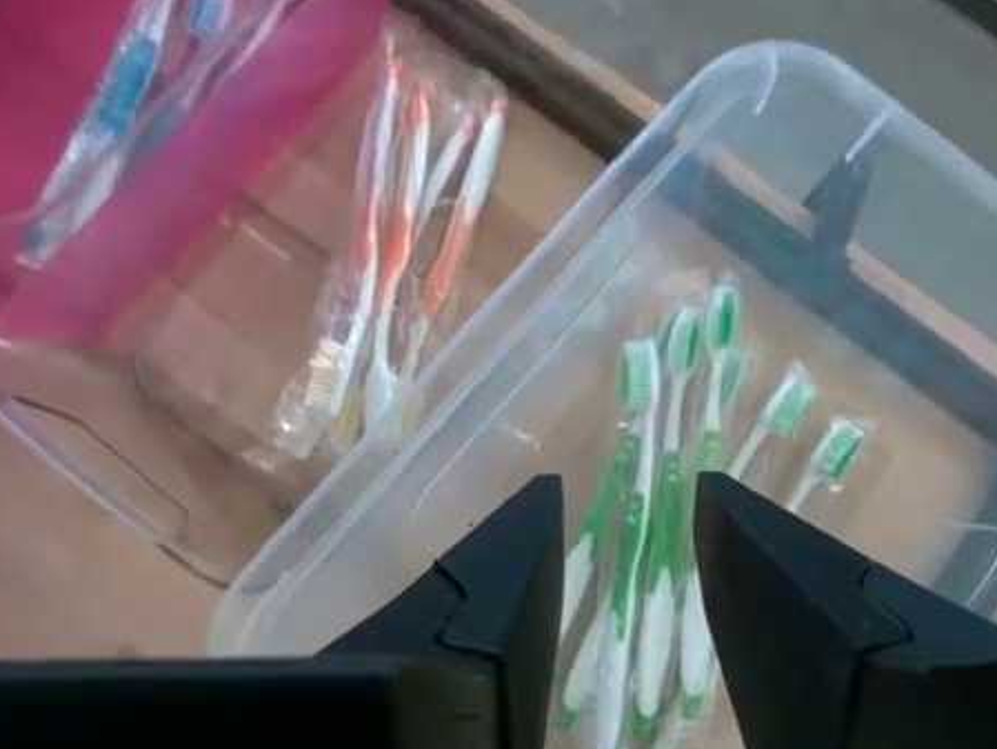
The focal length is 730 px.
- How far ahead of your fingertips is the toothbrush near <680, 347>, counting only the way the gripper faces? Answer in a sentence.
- The forward offset of the toothbrush near <680, 347> from the gripper's fingertips along the tool axis is 0.22 m.
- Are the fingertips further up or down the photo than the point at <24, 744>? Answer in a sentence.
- The fingertips are further up in the photo.
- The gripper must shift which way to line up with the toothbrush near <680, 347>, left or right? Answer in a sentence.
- The side of the gripper that the toothbrush near <680, 347> is on is the right.
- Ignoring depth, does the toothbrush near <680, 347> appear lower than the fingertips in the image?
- No.
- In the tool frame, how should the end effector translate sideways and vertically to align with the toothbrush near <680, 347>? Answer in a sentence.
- The alignment correction needed for the toothbrush near <680, 347> in the gripper's own frame is 0.04 m right and 0.04 m down.
